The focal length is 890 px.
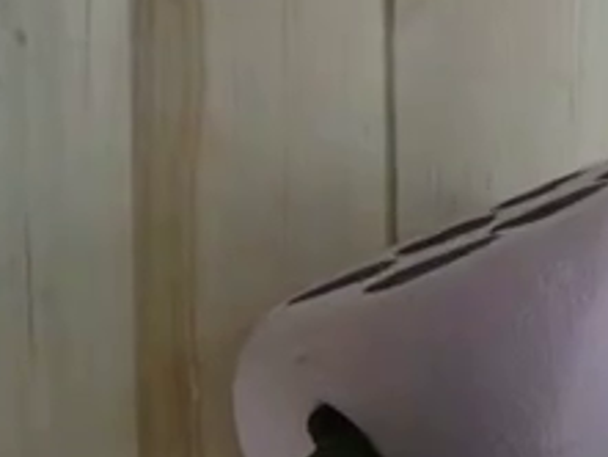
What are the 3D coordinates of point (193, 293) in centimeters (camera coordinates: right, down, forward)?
(-1.5, 1.0, 13.4)

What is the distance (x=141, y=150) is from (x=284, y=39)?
0.026 meters

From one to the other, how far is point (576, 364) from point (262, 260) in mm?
65

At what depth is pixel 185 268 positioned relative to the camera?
134mm

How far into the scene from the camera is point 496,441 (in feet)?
0.262

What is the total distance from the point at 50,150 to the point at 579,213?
0.241 feet

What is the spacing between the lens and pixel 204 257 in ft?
0.442

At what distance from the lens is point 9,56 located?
12.9 cm

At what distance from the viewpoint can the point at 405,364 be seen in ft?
0.292

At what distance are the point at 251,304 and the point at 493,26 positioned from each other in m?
0.058

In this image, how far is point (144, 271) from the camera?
13.3cm

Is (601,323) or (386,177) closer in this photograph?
(601,323)

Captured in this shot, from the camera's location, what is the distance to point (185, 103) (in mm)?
134

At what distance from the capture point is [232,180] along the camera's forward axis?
0.444 feet

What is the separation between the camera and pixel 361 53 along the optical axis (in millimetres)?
139

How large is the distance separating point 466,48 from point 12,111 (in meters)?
0.066

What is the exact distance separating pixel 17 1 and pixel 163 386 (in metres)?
0.055

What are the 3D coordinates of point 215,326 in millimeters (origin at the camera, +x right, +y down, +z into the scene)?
(-12, 14, 135)

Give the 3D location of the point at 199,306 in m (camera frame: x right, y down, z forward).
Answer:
(-0.014, 0.011, 0.134)
